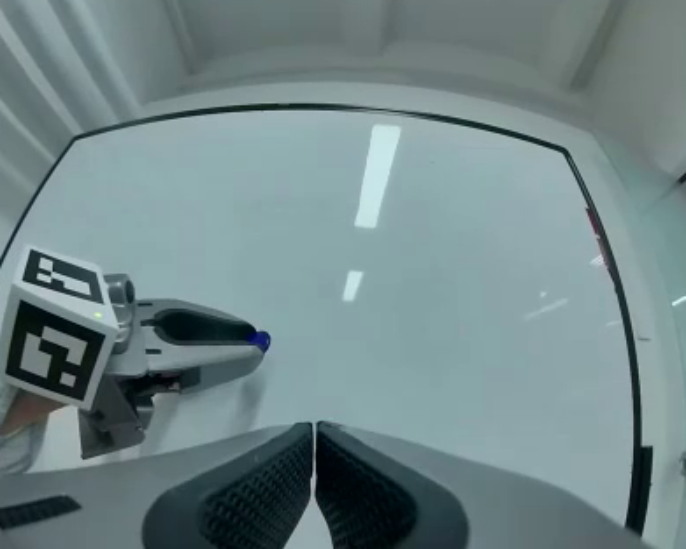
1. From where the camera stands, is pixel (95, 144) or pixel (409, 349) closer?
Closer: pixel (409, 349)
2. From this vantage point, how far off is pixel (385, 239)?
Pixel (385, 239) sits about 0.345 m away.
3. How far is pixel (95, 144) away from pixel (539, 377)?
It's about 0.959 m.
4. How far is pixel (334, 171) from where the picture was taken?
0.397 m, roughly.
5. Can you tell if pixel (455, 242) is more than 0.2 m away from the camera?
Yes.
